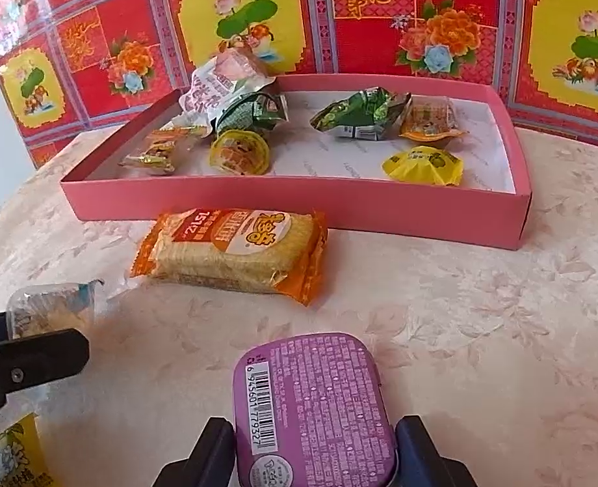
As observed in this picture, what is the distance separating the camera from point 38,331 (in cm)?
13.8

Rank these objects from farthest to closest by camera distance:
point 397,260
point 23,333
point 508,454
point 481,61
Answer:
point 481,61 → point 397,260 → point 23,333 → point 508,454

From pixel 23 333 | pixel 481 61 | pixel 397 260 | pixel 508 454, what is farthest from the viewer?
pixel 481 61

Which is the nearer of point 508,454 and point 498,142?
point 508,454

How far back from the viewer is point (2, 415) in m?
0.139

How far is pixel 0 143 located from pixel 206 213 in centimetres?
53.4

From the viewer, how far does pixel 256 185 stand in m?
0.193

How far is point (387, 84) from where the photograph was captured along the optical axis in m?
0.307

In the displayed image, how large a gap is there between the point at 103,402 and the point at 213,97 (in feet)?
0.784

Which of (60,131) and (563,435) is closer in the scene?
(563,435)

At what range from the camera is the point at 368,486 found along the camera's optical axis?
9.1 centimetres

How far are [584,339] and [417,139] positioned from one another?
157 mm

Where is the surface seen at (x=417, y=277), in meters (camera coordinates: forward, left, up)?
(0.170, -0.052, -0.014)

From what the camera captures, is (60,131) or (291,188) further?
(60,131)

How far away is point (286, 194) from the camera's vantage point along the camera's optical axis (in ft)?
0.627

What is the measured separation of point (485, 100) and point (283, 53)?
17.3 centimetres

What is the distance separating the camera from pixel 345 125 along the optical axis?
0.864 feet

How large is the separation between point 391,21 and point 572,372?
280mm

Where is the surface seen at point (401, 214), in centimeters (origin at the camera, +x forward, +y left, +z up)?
(18.2, -4.7, 1.4)

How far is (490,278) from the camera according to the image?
0.164 metres

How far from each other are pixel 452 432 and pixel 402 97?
22.6 cm

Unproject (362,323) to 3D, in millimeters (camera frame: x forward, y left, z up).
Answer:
(154, -25, -31)

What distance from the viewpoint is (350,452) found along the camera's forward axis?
9.9 cm
